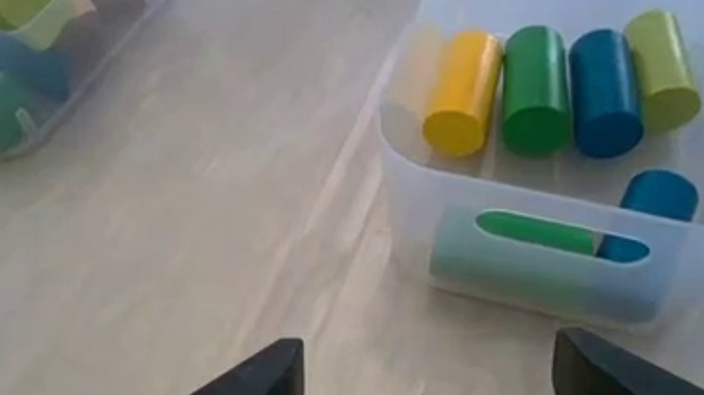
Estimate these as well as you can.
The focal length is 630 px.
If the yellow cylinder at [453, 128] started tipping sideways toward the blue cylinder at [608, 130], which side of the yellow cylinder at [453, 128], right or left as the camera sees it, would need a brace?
right

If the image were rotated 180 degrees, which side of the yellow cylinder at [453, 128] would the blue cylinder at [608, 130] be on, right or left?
left

